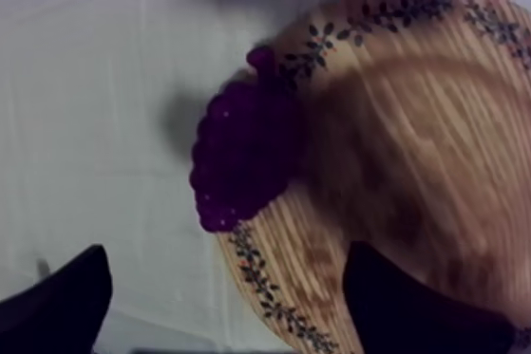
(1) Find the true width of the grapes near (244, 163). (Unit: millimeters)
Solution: roughly 65 mm
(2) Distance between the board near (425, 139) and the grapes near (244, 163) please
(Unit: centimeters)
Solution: roughly 11.7 cm
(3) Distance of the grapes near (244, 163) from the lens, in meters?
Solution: roughly 0.211 m
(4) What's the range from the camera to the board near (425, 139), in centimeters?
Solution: roughly 21.6 cm
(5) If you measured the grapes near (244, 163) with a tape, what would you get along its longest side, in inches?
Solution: roughly 3.8 in
